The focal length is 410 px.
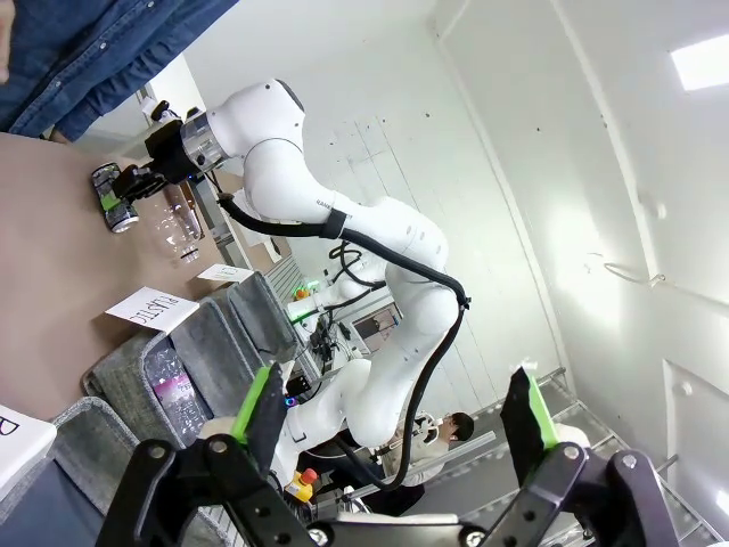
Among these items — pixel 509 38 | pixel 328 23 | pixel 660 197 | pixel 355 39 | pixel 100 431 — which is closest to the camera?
pixel 100 431

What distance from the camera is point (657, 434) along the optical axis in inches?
97.84

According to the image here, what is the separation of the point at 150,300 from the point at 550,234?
350.0 centimetres

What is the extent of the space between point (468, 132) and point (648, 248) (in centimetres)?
221.2

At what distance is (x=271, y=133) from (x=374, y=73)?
3.622 metres

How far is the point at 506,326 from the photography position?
4.067 m

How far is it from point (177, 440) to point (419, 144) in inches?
149.85

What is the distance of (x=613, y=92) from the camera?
195.3 cm

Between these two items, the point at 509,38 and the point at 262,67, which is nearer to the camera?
the point at 509,38

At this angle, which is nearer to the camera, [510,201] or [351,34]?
[351,34]

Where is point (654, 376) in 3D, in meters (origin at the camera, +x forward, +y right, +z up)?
(2.430, 2.111, -0.705)

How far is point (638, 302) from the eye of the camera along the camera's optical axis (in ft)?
8.006

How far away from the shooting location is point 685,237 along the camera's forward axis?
5.965ft

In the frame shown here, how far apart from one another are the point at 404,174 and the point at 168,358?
138.55 inches

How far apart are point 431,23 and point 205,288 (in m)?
3.942

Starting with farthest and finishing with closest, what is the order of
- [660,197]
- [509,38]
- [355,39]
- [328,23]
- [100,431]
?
[355,39] > [328,23] > [509,38] > [660,197] > [100,431]

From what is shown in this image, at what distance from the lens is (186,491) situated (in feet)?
0.298

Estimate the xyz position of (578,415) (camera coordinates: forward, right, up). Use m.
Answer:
(3.576, 2.122, -1.347)

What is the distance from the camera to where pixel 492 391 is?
4165mm

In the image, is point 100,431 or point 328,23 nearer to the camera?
point 100,431

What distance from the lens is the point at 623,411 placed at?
2962 mm

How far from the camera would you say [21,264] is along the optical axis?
14.46 inches

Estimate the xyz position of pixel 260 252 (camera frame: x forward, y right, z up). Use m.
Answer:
(2.091, -0.538, 0.141)
